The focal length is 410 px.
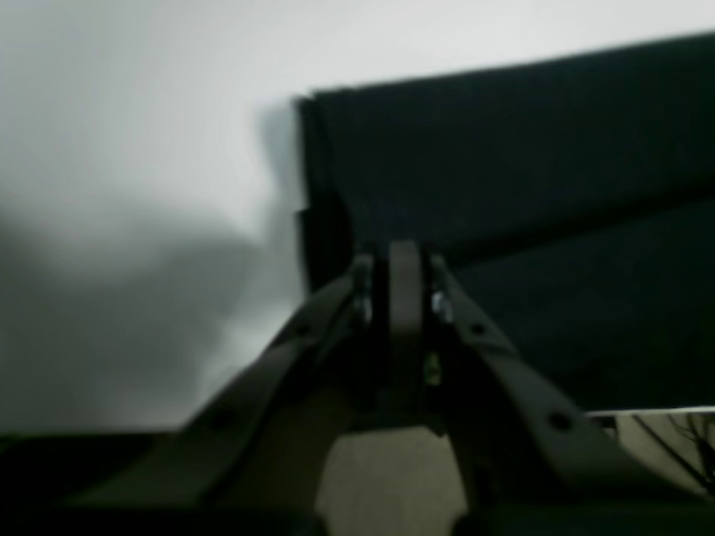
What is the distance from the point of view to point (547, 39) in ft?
0.586

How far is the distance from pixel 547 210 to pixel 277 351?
0.149m

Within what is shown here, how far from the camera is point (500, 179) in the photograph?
187mm

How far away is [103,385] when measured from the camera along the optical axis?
0.238 meters

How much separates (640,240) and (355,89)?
0.148 metres

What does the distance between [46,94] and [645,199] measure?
0.307 m

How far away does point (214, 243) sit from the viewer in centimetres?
21.6

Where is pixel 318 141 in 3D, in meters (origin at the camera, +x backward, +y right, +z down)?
(-0.201, -0.018, -0.062)

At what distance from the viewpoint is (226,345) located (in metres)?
0.220

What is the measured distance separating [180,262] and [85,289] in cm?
5.9

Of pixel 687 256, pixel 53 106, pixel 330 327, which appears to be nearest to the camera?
pixel 330 327

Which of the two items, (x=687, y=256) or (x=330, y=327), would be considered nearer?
(x=330, y=327)

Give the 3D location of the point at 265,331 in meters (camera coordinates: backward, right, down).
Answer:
(-0.214, -0.047, 0.033)

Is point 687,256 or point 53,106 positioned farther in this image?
point 53,106

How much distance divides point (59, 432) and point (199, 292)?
0.124 metres

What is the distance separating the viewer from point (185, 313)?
22.4 cm

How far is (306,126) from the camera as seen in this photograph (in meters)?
0.201

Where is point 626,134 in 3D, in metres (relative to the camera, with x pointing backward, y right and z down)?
(-0.179, 0.126, -0.063)

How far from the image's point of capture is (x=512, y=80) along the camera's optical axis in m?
0.184

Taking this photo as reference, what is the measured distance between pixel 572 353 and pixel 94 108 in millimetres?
263

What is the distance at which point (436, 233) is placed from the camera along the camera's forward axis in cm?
17.9

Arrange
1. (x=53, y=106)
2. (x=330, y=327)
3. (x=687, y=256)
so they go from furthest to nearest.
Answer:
1. (x=53, y=106)
2. (x=687, y=256)
3. (x=330, y=327)
